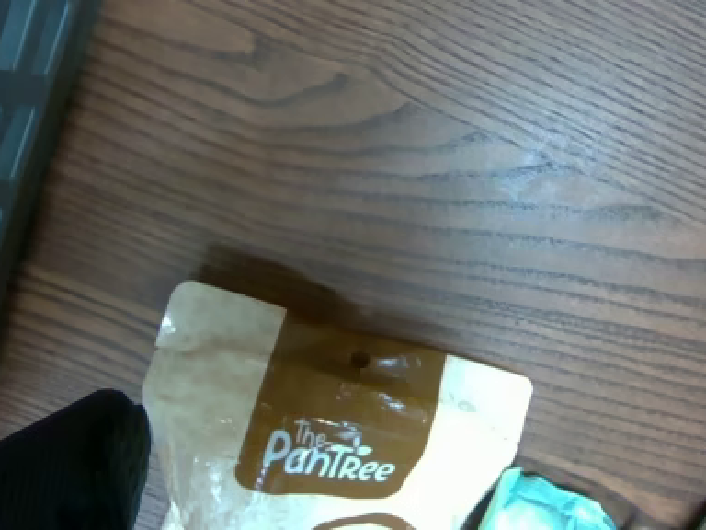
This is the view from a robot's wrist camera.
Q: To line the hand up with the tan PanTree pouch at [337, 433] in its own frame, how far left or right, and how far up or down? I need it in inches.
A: Left: 1.3 inches, down: 4.0 inches.
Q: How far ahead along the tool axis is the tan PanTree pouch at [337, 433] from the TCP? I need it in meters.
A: 0.097 meters.
